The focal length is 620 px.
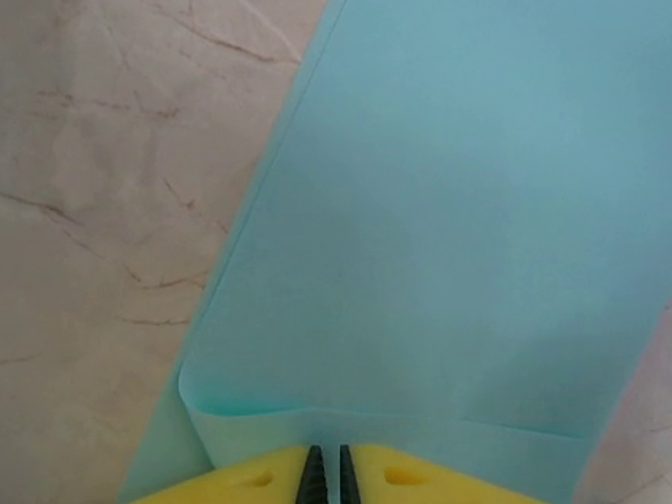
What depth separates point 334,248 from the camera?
83 mm

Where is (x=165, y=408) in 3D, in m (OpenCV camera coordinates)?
(-0.021, 0.019, 0.077)

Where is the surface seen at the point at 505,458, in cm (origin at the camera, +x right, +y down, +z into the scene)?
(3.2, 3.9, 11.8)

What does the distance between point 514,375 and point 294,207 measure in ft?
0.189

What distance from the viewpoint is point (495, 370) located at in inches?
4.29

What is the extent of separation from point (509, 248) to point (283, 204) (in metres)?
0.043

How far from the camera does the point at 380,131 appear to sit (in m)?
0.083

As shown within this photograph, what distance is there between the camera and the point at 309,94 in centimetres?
7.6

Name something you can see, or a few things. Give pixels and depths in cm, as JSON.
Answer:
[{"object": "paper", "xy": [505, 176], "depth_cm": 9.7}]

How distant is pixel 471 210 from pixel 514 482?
0.060m

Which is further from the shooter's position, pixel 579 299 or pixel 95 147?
pixel 579 299

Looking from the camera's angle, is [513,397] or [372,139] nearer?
[372,139]

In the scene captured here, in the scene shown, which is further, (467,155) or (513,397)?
(513,397)

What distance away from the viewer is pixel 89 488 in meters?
0.074

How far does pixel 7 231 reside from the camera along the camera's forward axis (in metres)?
0.062

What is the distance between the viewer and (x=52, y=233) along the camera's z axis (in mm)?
64

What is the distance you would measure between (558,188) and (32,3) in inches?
3.25

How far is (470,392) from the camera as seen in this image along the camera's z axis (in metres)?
0.107
